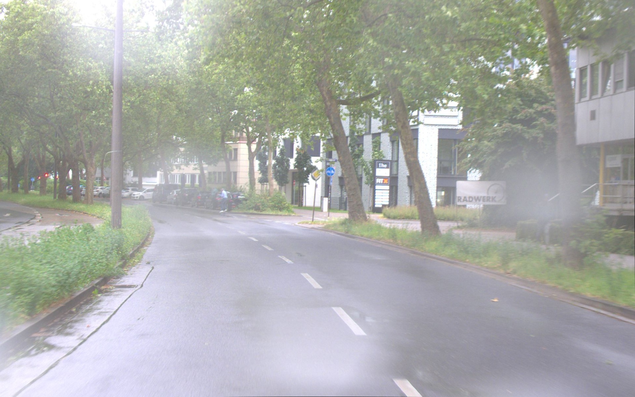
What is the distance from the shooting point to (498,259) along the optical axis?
23819mm

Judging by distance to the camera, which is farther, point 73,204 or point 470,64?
point 73,204

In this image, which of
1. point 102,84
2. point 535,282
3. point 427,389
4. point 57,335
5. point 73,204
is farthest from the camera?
point 73,204

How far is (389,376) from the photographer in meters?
9.70

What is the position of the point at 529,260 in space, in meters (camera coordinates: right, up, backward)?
(4.66, -1.42, -24.68)

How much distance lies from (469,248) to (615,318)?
37.2 feet

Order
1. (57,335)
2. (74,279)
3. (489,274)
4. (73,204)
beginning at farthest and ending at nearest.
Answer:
(73,204) > (489,274) > (74,279) > (57,335)

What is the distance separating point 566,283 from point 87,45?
200 feet

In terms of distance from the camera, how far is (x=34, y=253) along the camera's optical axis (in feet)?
49.0

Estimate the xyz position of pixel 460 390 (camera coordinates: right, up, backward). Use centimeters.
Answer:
(116, -155, -907)

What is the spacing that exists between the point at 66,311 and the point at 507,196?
149 ft

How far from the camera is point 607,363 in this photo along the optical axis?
1091 cm

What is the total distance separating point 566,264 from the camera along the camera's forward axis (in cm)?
1996

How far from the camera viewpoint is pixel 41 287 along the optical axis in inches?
495

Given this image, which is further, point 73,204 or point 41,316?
point 73,204

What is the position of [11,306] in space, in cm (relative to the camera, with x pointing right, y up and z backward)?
(-283, -104, -1056)

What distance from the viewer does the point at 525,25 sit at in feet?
96.3

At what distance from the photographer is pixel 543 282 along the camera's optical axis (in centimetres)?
1959

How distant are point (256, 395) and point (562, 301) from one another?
9.33 m

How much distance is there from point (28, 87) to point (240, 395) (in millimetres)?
70868

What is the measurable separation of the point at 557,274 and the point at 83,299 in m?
8.37

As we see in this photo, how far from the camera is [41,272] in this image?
12.8 metres

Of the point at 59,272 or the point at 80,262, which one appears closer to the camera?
the point at 59,272
